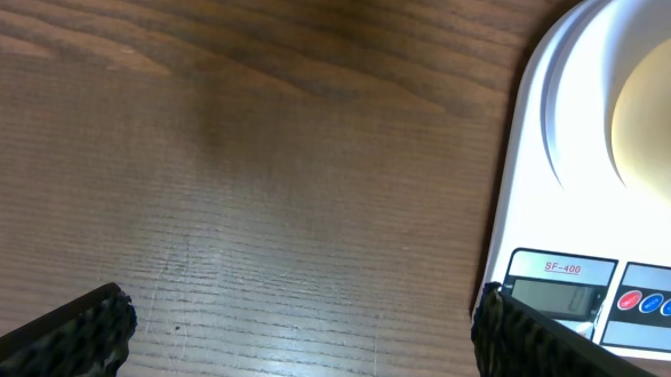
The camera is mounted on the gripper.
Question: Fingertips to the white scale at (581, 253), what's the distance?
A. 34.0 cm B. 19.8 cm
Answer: B

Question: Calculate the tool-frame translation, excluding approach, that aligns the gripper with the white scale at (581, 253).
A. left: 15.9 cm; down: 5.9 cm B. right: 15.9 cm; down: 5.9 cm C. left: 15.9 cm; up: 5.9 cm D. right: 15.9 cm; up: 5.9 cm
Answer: B

